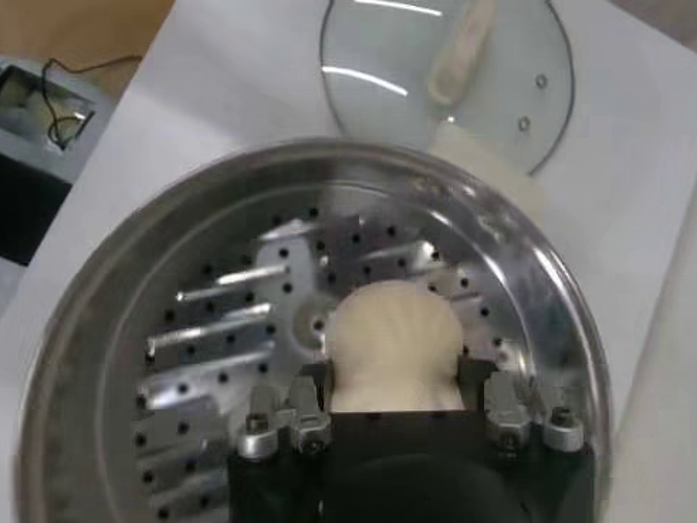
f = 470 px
the held bun seen at (395,343) depth from viewpoint (inches): 9
the spot at pixel (70,110) depth (from camera) (inches): 41
the spot at pixel (642,311) range from camera (inches): 19
nearer item, the spot at pixel (30,41) vs the spot at pixel (690,392): spot at pixel (690,392)
